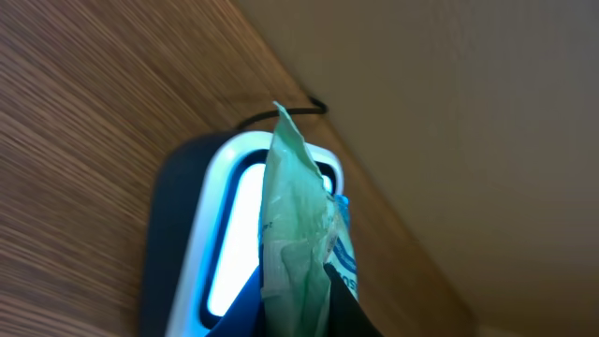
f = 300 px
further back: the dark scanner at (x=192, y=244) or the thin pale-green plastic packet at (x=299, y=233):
the dark scanner
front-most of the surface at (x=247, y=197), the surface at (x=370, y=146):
the surface at (x=247, y=197)
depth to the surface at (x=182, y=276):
124 millimeters
